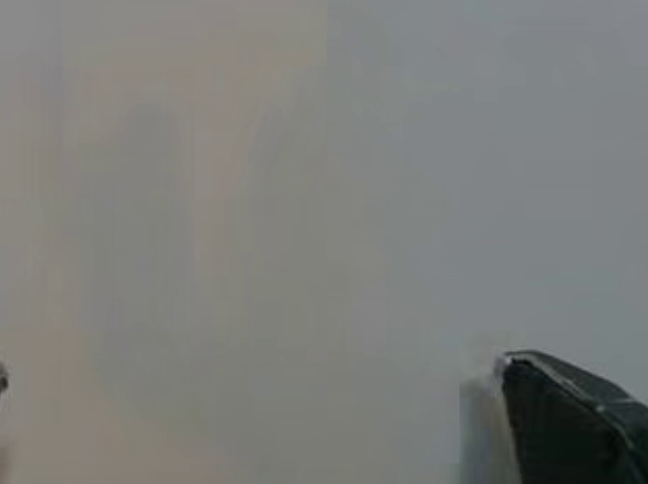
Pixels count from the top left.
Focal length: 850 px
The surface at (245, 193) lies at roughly 16 centimeters from the camera.
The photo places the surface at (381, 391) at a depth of 13 centimeters.
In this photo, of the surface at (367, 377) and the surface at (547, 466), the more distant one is the surface at (367, 377).
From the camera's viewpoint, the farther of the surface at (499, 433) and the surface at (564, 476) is the surface at (499, 433).
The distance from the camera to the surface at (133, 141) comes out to 17 centimeters.
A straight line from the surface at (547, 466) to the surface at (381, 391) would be 4 centimeters long.
